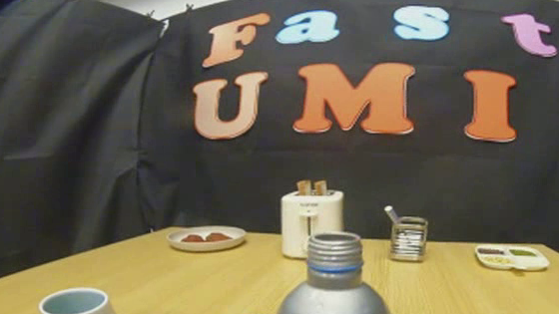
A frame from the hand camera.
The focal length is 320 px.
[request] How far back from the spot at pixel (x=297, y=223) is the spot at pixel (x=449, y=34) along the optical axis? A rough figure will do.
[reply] 131 millimetres.
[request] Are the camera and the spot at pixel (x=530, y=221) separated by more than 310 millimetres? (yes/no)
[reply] Yes.
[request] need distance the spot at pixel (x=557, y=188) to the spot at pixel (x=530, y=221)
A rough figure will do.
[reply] 142 millimetres.
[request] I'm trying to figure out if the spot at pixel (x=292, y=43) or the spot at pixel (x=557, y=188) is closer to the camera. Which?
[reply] The spot at pixel (x=557, y=188).
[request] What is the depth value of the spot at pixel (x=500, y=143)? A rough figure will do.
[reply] 736 millimetres.
